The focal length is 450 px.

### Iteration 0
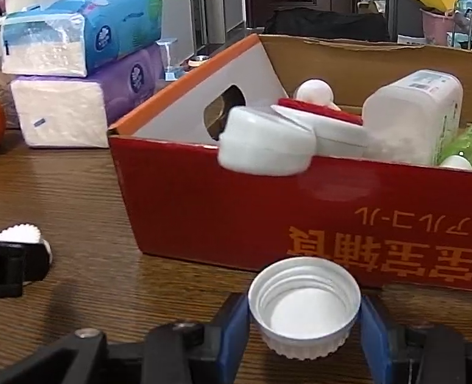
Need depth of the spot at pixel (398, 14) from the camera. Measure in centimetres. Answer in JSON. {"result_cm": 263.8}

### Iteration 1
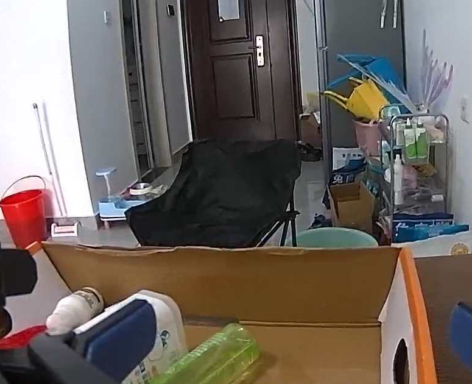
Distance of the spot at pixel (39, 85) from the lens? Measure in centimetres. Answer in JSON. {"result_cm": 260.7}
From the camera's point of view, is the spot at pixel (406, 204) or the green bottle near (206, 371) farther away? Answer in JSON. {"result": "spot at pixel (406, 204)"}
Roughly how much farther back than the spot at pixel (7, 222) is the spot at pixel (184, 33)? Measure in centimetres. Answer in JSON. {"result_cm": 190.4}
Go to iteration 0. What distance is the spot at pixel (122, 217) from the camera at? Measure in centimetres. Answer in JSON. {"result_cm": 28.5}
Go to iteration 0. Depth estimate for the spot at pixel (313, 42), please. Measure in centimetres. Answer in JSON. {"result_cm": 37.8}
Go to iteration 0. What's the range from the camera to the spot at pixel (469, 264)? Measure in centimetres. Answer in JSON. {"result_cm": 17.8}
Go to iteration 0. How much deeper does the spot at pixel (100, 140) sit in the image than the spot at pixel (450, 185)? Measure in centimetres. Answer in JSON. {"result_cm": 21.5}
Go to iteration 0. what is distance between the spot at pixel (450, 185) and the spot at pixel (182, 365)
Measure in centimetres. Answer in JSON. {"result_cm": 12.8}
